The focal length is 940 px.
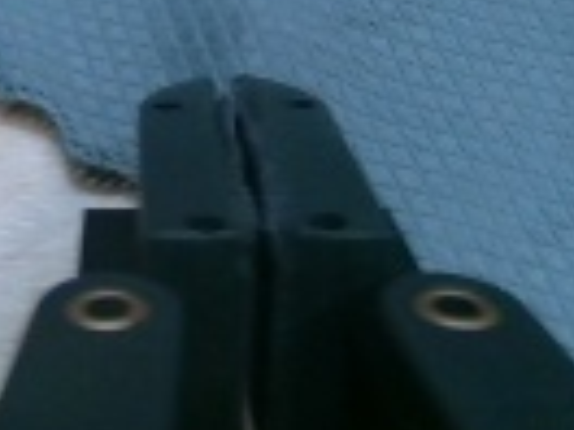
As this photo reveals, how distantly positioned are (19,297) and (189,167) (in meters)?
0.036

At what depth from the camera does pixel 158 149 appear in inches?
3.33

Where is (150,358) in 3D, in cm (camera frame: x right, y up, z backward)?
(-0.9, -1.0, -6.5)

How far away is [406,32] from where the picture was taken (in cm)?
10.9

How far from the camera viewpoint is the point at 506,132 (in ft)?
0.344

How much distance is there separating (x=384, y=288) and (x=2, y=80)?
0.055 metres

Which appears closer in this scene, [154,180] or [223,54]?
[154,180]

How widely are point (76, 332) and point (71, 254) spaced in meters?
0.044

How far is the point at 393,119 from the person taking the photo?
0.104 metres

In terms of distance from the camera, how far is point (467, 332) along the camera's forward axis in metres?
0.071

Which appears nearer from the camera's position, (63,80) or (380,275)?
(380,275)

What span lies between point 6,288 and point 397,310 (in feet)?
0.175

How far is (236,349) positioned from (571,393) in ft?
0.078

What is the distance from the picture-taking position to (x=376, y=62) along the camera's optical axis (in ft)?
0.349

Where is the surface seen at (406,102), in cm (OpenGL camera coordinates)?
(1.3, 1.2, -10.5)

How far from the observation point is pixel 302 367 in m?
0.077

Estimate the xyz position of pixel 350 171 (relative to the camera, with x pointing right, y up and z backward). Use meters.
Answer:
(0.005, 0.004, -0.084)

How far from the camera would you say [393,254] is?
0.077 metres

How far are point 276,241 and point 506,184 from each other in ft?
0.119

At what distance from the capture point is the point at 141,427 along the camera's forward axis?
0.194 feet
